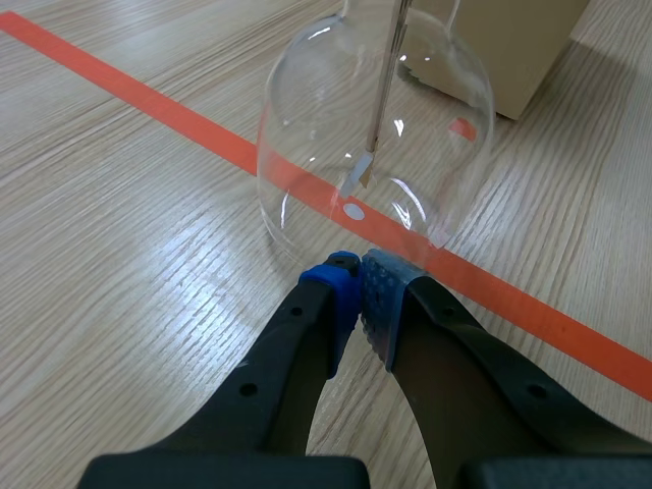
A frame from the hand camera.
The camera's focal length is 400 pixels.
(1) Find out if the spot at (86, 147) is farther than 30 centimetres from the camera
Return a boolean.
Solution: false
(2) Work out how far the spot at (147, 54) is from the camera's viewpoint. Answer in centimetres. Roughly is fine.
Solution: 28 centimetres
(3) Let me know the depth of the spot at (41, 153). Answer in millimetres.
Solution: 211 millimetres
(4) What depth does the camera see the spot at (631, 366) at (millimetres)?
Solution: 175 millimetres
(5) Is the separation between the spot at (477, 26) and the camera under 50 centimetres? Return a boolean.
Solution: true
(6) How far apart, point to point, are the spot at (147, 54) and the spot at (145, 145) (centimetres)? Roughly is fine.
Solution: 10 centimetres
